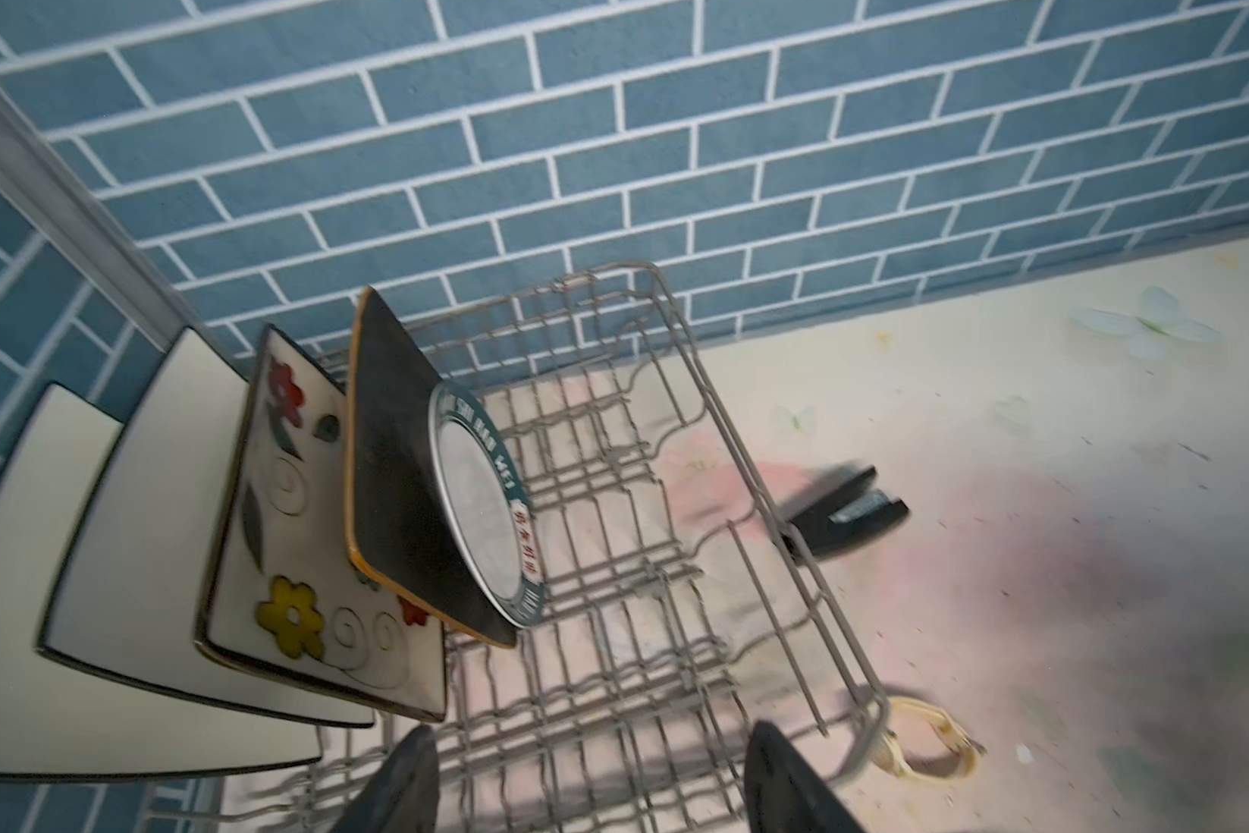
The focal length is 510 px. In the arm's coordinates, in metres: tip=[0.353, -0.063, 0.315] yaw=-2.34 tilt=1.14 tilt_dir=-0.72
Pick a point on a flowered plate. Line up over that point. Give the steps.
Flowered plate: at (290, 522)
Where the gripper would land: (644, 830)
Error right in the image ≈ -0.194 m
Error up in the image ≈ 0.132 m
Image right, in the arm's axes = (cos(yaw), sin(yaw)) = (cos(-2.34), sin(-2.34)) = (-0.696, -0.718)
Image up, in the arm's axes = (-sin(yaw), cos(yaw)) = (0.718, -0.696)
Move = error right × image right + error up × image up = -0.194 × (-0.696, -0.718) + 0.132 × (0.718, -0.696) = (0.230, 0.047) m
Target = tip + move = (0.353, -0.063) + (0.230, 0.047) = (0.583, -0.016) m
Length of the move = √(0.230² + 0.047²) = 0.235 m
Lined up before moving (within 0.02 m)? 0.235 ≥ 0.02, so no
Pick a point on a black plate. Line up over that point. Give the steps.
Black plate: at (390, 488)
Where the gripper would land: (644, 830)
Error right in the image ≈ -0.136 m
Error up in the image ≈ 0.148 m
Image right, in the arm's axes = (cos(yaw), sin(yaw)) = (cos(-2.34), sin(-2.34)) = (-0.696, -0.718)
Image up, in the arm's axes = (-sin(yaw), cos(yaw)) = (0.718, -0.696)
Move = error right × image right + error up × image up = -0.136 × (-0.696, -0.718) + 0.148 × (0.718, -0.696) = (0.201, -0.005) m
Target = tip + move = (0.353, -0.063) + (0.201, -0.005) = (0.554, -0.068) m
Length of the move = √(0.201² + (-0.005)²) = 0.201 m
Lined up before moving (within 0.02 m)? 0.201 ≥ 0.02, so no
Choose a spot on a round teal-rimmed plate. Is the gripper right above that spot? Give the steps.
Round teal-rimmed plate: at (483, 514)
Where the gripper would land: (644, 830)
Error right in the image ≈ -0.107 m
Error up in the image ≈ 0.178 m
Image right, in the arm's axes = (cos(yaw), sin(yaw)) = (cos(-2.34), sin(-2.34)) = (-0.696, -0.718)
Image up, in the arm's axes = (-sin(yaw), cos(yaw)) = (0.718, -0.696)
Move = error right × image right + error up × image up = -0.107 × (-0.696, -0.718) + 0.178 × (0.718, -0.696) = (0.202, -0.047) m
Target = tip + move = (0.353, -0.063) + (0.202, -0.047) = (0.555, -0.110) m
Length of the move = √(0.202² + (-0.047)²) = 0.207 m
Lined up (within 0.02 m)? 0.207 ≥ 0.02, so no
